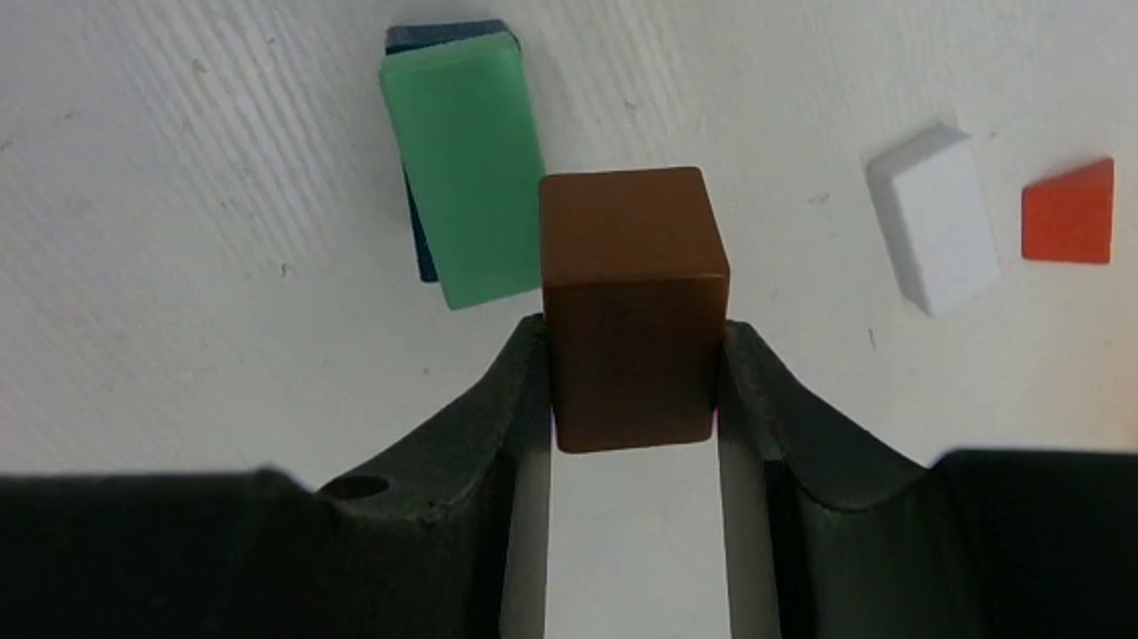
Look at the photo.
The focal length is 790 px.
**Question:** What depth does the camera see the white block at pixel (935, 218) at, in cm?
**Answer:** 25.4

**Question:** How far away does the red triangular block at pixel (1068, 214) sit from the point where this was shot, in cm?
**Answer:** 27.3

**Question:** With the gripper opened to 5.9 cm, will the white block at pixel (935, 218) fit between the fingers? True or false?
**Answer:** True

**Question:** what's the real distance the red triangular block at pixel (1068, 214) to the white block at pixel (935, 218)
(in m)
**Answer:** 0.056

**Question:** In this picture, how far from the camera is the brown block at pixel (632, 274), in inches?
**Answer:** 4.8

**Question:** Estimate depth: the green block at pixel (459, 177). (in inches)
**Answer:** 6.8

